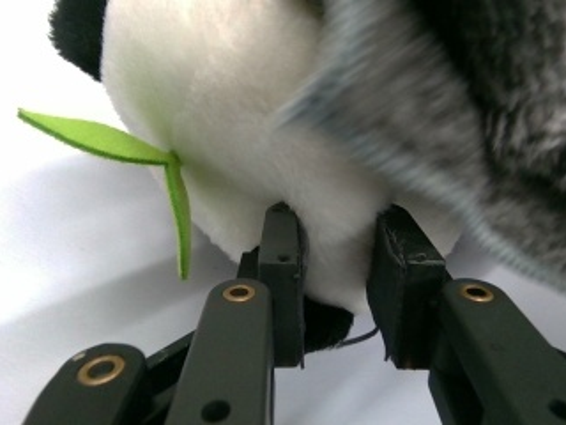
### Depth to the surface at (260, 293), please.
Estimated at 0.069 m.

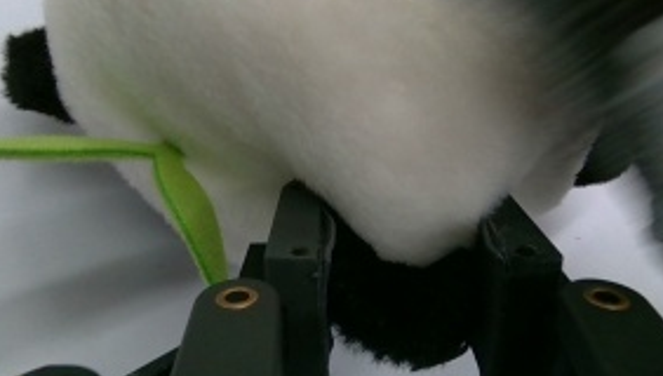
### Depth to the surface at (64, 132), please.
Estimated at 0.157 m.

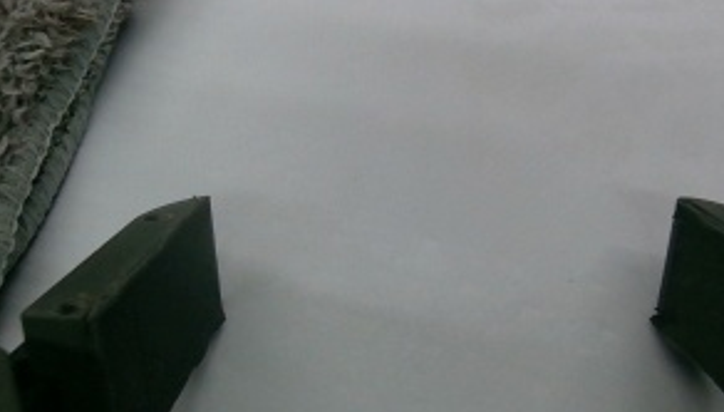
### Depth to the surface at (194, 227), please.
Estimated at 0.086 m.

